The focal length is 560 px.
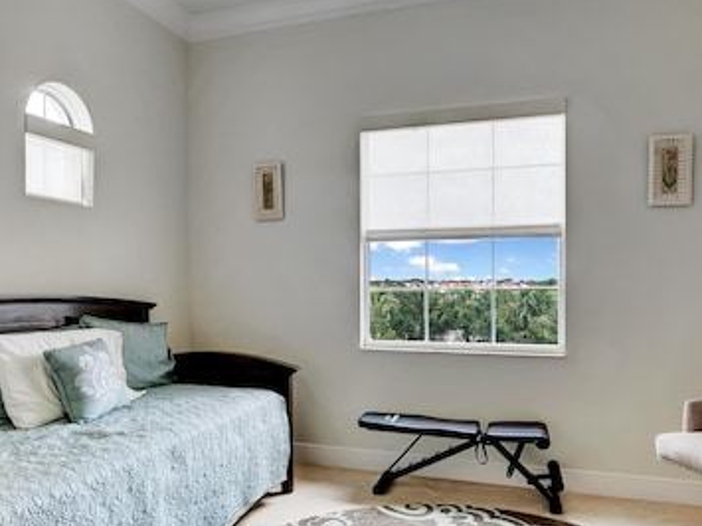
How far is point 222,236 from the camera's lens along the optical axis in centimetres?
389

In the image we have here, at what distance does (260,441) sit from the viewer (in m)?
2.81

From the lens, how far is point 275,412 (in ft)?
9.77

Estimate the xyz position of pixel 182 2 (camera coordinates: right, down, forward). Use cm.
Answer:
(-106, -168, 382)

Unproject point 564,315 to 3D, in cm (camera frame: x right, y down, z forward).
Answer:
(121, 30, 300)

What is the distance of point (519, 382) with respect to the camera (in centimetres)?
307

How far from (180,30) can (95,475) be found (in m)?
3.06

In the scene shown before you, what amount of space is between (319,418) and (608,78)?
2.63 meters

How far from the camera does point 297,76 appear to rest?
369 centimetres

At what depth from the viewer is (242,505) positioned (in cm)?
265

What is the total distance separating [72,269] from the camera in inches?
125

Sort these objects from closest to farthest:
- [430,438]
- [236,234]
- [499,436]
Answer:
[499,436], [430,438], [236,234]

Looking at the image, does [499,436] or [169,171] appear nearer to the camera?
[499,436]

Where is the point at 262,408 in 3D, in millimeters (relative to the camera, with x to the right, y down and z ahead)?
(-440, 748, 2880)

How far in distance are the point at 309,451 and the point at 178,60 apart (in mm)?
2756

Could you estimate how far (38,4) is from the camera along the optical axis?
3040 millimetres

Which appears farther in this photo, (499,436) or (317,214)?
(317,214)

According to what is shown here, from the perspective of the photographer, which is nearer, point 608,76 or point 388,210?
point 608,76

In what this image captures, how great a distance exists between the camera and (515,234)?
10.4 ft

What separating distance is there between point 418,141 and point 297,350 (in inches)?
60.3

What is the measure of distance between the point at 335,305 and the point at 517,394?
48.6 inches

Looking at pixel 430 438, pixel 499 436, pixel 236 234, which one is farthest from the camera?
pixel 236 234

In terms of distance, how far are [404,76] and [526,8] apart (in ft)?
2.60
